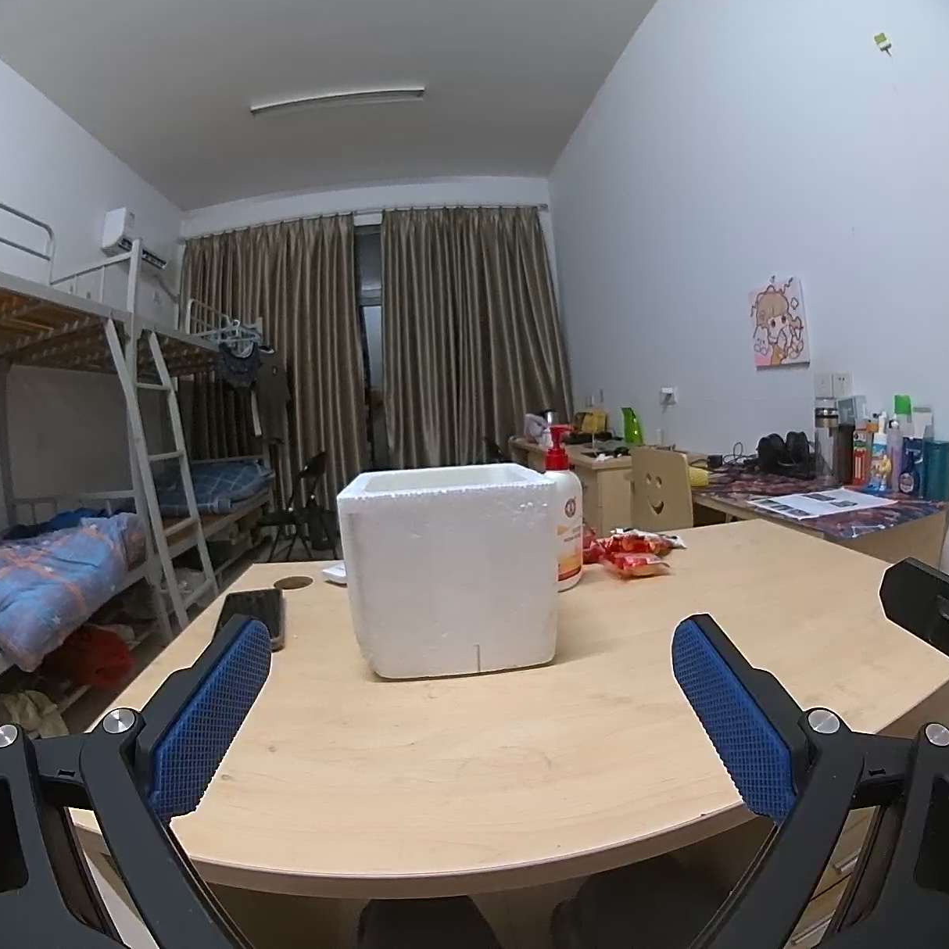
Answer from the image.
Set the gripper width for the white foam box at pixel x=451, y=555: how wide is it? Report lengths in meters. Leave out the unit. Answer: 0.166
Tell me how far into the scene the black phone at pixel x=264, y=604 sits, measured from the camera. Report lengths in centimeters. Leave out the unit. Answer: 52.5
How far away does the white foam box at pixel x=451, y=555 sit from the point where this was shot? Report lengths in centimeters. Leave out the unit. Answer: 37.2
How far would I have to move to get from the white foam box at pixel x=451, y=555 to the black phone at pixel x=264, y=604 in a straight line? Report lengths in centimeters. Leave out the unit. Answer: 29.2
